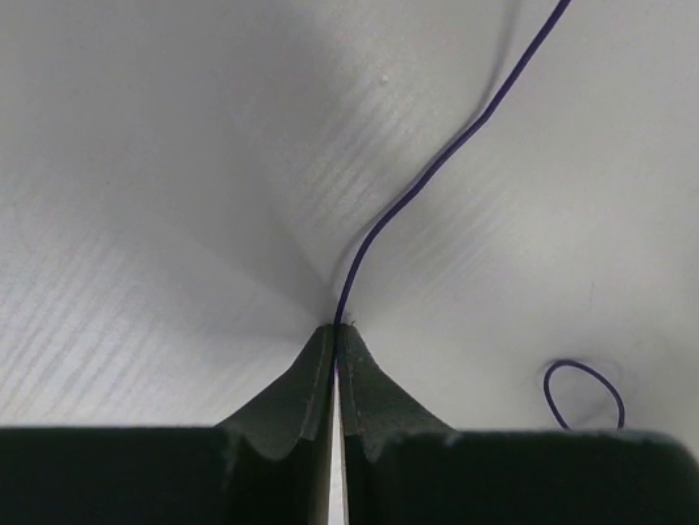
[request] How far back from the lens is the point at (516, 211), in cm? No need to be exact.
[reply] 15 cm
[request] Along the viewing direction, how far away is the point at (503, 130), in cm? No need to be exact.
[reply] 13 cm
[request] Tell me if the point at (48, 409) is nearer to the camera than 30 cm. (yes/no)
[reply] yes
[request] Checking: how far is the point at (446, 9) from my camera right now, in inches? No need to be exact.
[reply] 5 in
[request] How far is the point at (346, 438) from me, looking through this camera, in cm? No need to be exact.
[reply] 7 cm
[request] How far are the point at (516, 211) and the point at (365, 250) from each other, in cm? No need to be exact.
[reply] 4 cm
